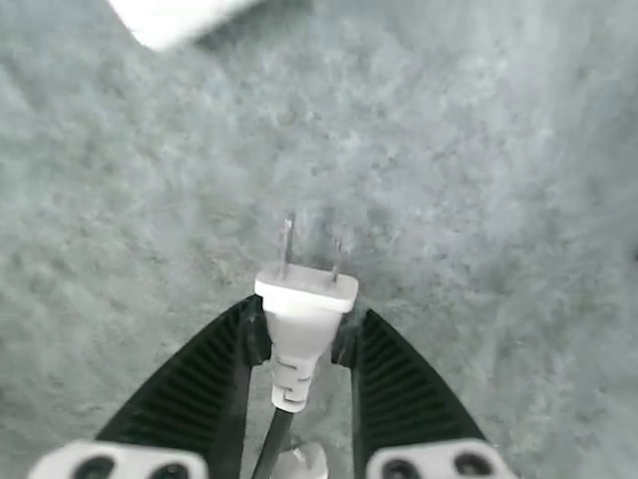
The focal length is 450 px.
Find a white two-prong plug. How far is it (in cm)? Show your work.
Position in the image: (306, 301)
Opposite edges: (262, 301), (334, 336)
Span in pixels = sqrt((334 - 262)^2 + (336 - 301)^2) = 80 px
Real span ≈ 2.0 cm
Distance = focal length * real span / span in pixels = 450 * 2.0 / 80 = 11.2 cm
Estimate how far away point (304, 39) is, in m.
0.100
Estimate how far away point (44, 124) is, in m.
0.112
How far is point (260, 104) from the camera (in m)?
0.107
